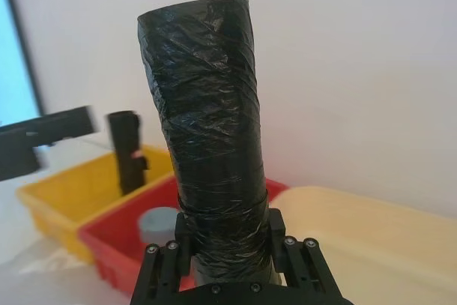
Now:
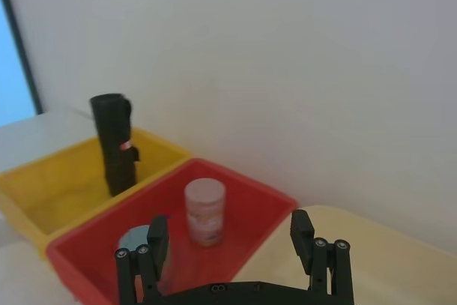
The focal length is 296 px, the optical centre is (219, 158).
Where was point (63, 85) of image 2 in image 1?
hidden
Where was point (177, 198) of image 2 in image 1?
hidden
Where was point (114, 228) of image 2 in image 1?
[131, 219]
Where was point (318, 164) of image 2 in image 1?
[303, 157]
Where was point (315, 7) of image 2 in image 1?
[285, 28]
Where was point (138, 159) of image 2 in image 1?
[147, 167]
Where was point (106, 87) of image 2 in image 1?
hidden
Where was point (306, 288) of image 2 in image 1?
hidden
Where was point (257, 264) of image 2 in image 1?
hidden
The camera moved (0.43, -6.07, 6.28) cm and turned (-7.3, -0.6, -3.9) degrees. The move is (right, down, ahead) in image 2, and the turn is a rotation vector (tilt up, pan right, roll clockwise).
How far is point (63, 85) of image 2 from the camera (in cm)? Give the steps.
Same point in image 1: hidden, so can't triangulate
Depth ≈ 73.5 cm
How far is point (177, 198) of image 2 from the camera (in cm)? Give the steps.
Same point in image 1: hidden, so can't triangulate
Depth ≈ 42.8 cm
